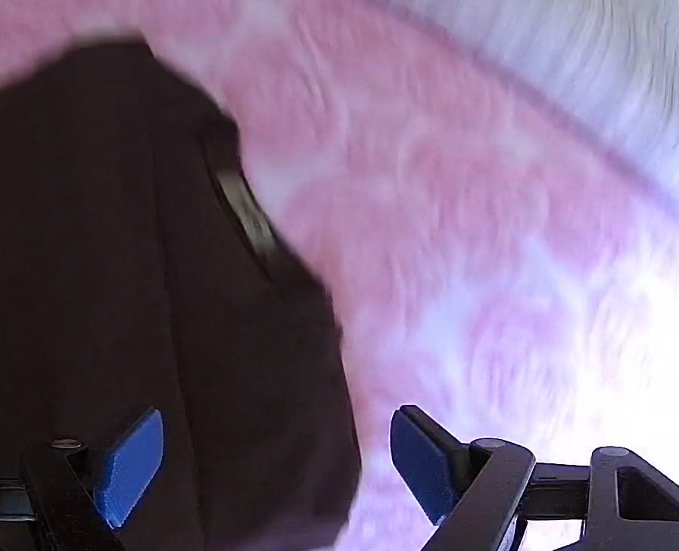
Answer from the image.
closer to camera (pixel (247, 325) vs pixel (329, 5)) - pixel (247, 325)
pixel (210, 94) depth value - 32.5 cm
distance camera to pixel (24, 202) - 25.2 cm
pixel (139, 443) depth value - 10.3 cm
pixel (297, 97) range from camera - 34.8 cm
